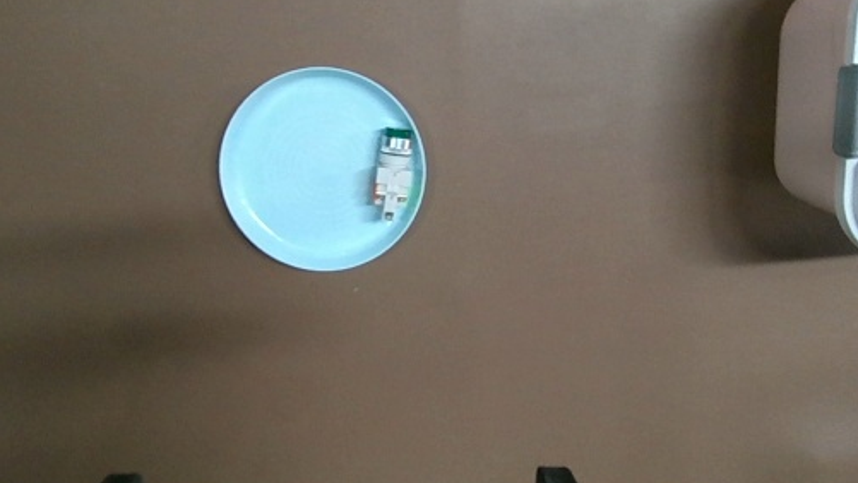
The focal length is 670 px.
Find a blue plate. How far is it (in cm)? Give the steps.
Position in the image: (302, 137)
Endpoints: (220, 168), (425, 168)
Size in pixels = 425 - 220 = 205 px
Actual size ≈ 18.6 cm
Distance from the camera = focal length · actual size / size in pixels = 670 · 18.6 / 205 = 60.8 cm
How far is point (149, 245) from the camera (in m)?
0.627
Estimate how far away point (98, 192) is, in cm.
61.4
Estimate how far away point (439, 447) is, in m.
0.683
